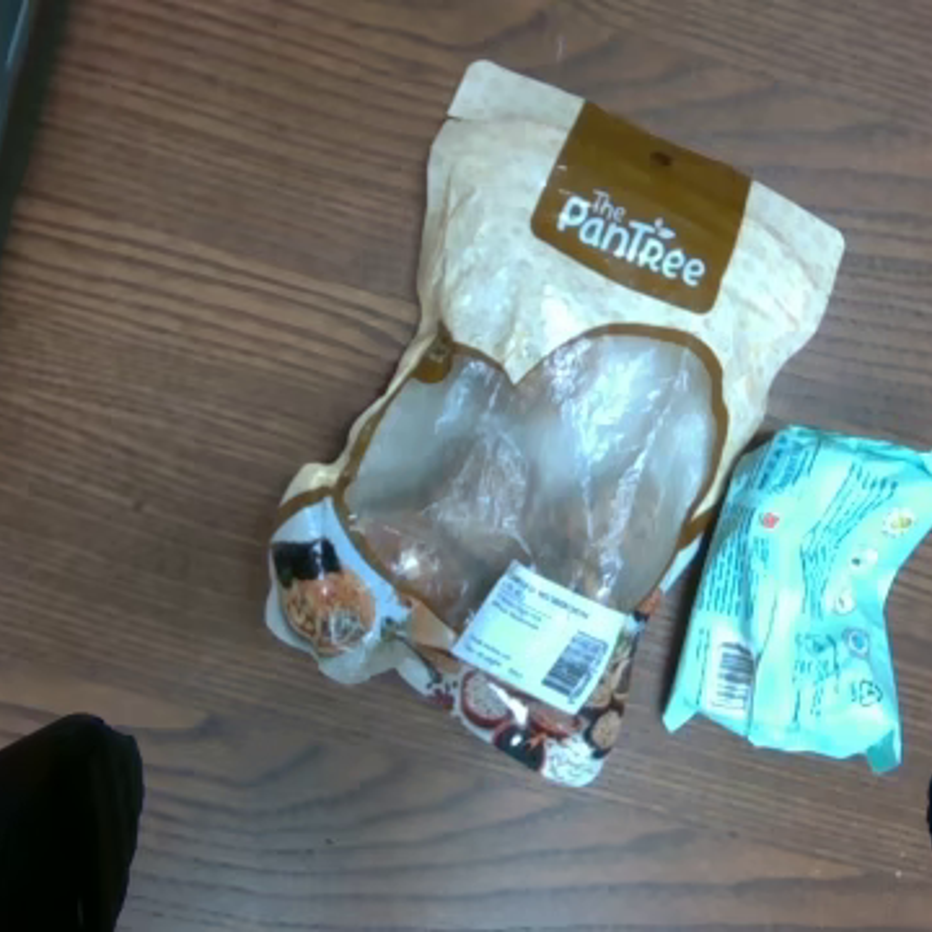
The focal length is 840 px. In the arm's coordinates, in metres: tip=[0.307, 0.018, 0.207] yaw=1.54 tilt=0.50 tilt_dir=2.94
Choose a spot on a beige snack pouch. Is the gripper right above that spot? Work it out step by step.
Beige snack pouch: pixel (482, 547)
Spot straight below the gripper: (472, 590)
Offset right in the image ≈ 0.004 m
Offset up in the image ≈ 0.015 m
Image right, in the arm's axes = (cos(yaw), sin(yaw)) = (cos(1.54), sin(1.54)) = (0.031, 1.000)
Image up, in the arm's axes = (-sin(yaw), cos(yaw)) = (-1.000, 0.031)
Move = offset right × image right + offset up × image up = 0.004 × (0.031, 1.000) + 0.015 × (-1.000, 0.031) = (-0.015, 0.004) m
Target = tip + move = (0.307, 0.018) + (-0.015, 0.004) = (0.292, 0.022) m
Distance to move = √((-0.015)² + 0.004²) = 0.016 m
Lined up (within 0.02 m)? 0.016 < 0.02, so yes
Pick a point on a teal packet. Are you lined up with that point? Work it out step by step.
Teal packet: pixel (840, 500)
Spot straight below the gripper: (472, 590)
Offset right in the image ≈ 0.124 m
Offset up in the image ≈ 0.031 m
Image right, in the arm's axes = (cos(yaw), sin(yaw)) = (cos(1.54), sin(1.54)) = (0.031, 1.000)
Image up, in the arm's axes = (-sin(yaw), cos(yaw)) = (-1.000, 0.031)
Move = offset right × image right + offset up × image up = 0.124 × (0.031, 1.000) + 0.031 × (-1.000, 0.031) = (-0.027, 0.125) m
Target = tip + move = (0.307, 0.018) + (-0.027, 0.125) = (0.280, 0.143) m
Distance to move = √((-0.027)² + 0.125²) = 0.128 m
Lined up (within 0.02 m)? 0.128 ≥ 0.02, so no
